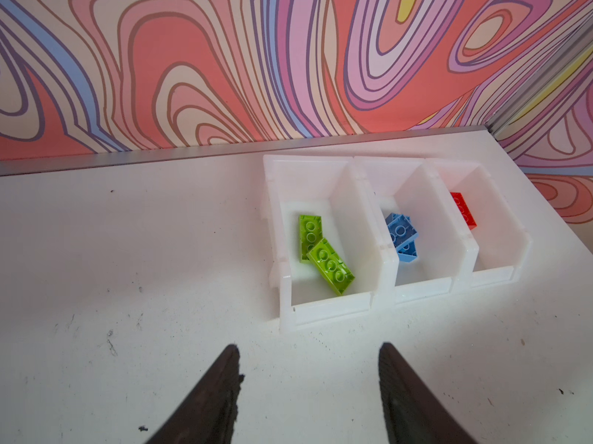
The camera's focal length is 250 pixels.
The camera sees pixel 136,231 at a depth of 30.5 cm.
Pixel 390,57 and pixel 305,167 differ in depth, and the closer of them is pixel 305,167.
The z-distance from the camera to pixel 389,201 is 41.2 cm.
The depth of pixel 384,286 is 27.4 cm.
Of pixel 488,115 and pixel 536,229, the one in front from the camera's view is pixel 536,229.
Between pixel 136,231 and pixel 389,201, the distance is 36.5 cm.
